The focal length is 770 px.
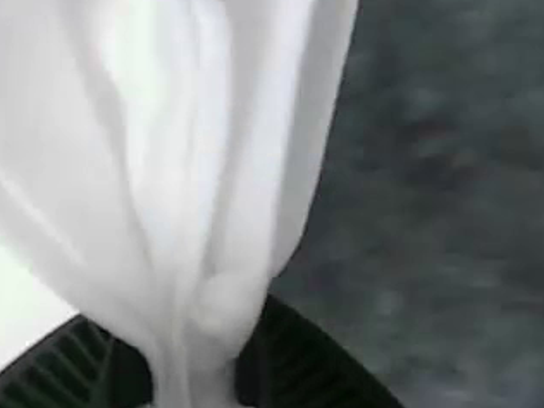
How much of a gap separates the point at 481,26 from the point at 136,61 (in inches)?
2.98

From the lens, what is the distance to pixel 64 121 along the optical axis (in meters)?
0.122

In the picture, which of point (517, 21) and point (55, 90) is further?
point (517, 21)

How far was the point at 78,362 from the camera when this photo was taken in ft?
0.358

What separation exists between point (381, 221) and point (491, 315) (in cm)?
3.1

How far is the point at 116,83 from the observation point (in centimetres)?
12.2

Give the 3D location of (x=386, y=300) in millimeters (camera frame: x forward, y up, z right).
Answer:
(165, -20, 24)

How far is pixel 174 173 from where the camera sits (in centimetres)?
12.4

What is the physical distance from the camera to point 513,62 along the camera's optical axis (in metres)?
0.161

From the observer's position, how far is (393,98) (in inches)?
6.33

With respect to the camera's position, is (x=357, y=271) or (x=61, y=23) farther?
(x=357, y=271)

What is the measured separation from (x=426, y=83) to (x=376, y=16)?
0.056 ft

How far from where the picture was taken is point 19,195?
0.406 feet

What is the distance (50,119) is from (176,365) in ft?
0.146

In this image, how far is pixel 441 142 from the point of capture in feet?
0.532

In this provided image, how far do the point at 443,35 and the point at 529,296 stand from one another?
5.8 centimetres

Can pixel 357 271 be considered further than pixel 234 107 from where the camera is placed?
Yes

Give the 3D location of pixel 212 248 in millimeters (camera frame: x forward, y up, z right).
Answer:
(127, -7, -10)

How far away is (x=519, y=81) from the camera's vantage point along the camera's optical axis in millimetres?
161

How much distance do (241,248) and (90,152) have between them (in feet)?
0.095

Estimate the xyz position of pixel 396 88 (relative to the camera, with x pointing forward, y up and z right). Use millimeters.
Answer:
(161, 24, 26)
